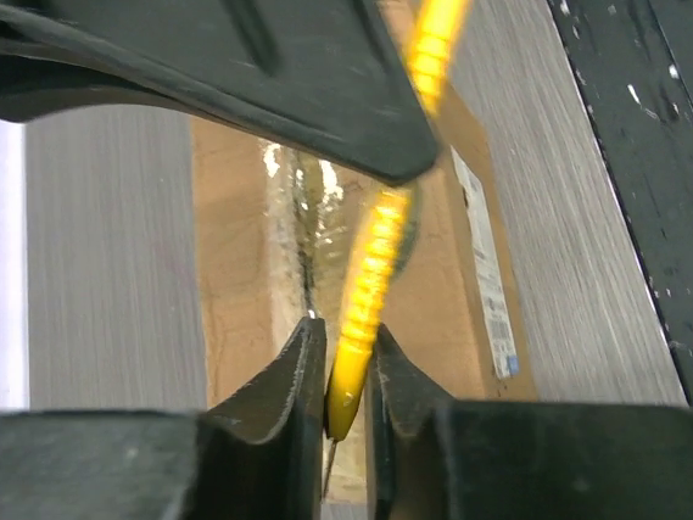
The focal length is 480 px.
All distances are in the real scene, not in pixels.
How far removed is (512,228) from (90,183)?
20.90 inches

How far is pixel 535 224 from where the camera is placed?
36.1 centimetres

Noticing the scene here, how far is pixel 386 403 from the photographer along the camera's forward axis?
8.3 centimetres

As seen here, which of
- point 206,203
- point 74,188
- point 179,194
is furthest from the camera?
point 74,188

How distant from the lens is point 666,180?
0.33 m

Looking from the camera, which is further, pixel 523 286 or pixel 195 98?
pixel 523 286

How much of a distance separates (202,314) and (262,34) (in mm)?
199

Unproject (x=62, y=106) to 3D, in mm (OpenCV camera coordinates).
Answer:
(-77, -41, 130)

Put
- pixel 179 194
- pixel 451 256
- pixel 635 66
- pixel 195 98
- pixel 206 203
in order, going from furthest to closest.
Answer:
pixel 179 194 > pixel 635 66 > pixel 206 203 > pixel 451 256 > pixel 195 98

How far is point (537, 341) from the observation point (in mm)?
345

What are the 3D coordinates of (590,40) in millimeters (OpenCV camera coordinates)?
(187, -168, 364)

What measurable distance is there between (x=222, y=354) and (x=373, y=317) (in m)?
0.17

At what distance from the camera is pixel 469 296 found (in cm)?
20.9

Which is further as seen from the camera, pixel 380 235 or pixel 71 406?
pixel 71 406

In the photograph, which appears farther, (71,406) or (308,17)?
(71,406)

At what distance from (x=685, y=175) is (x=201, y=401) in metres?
0.46

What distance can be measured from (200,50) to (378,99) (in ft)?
0.12

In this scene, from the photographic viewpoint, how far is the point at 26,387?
0.62m

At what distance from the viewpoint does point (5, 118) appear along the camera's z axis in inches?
5.28

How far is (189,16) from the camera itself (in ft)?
0.30

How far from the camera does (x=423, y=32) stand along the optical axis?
103 millimetres

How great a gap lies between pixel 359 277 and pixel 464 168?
0.20 meters

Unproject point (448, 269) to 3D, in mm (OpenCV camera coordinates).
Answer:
(44, 4, 206)
